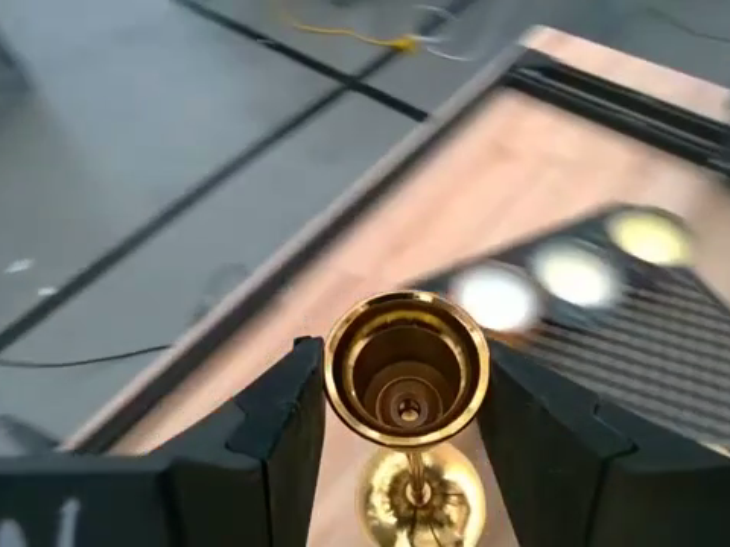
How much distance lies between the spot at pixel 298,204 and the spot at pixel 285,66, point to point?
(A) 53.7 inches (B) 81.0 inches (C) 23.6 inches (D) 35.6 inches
(D) 35.6 inches
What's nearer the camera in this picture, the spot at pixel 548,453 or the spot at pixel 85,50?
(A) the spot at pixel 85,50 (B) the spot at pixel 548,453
(B) the spot at pixel 548,453
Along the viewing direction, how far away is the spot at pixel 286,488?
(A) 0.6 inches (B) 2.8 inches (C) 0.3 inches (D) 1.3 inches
(B) 2.8 inches
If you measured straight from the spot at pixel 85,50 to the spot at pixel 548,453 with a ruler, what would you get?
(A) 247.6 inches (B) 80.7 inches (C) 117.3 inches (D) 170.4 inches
(C) 117.3 inches
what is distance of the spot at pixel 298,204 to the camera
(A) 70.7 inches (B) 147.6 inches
(A) 70.7 inches
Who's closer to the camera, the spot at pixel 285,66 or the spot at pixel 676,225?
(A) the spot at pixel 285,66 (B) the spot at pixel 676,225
(B) the spot at pixel 676,225
